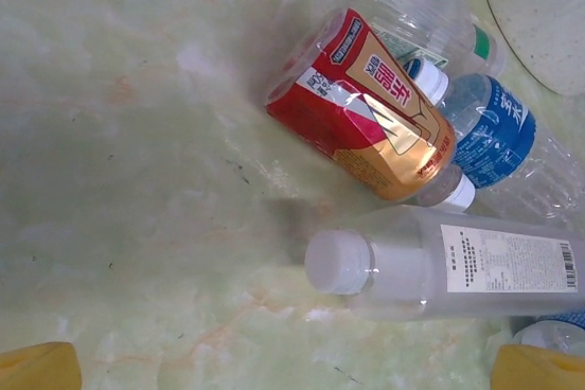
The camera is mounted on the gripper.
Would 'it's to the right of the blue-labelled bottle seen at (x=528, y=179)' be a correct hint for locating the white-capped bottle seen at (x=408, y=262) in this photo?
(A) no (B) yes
(A)
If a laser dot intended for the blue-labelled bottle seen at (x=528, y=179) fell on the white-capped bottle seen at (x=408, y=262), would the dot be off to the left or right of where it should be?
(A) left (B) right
(A)
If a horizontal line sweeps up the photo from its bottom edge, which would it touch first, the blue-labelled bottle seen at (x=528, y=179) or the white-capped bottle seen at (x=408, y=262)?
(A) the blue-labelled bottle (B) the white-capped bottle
(B)
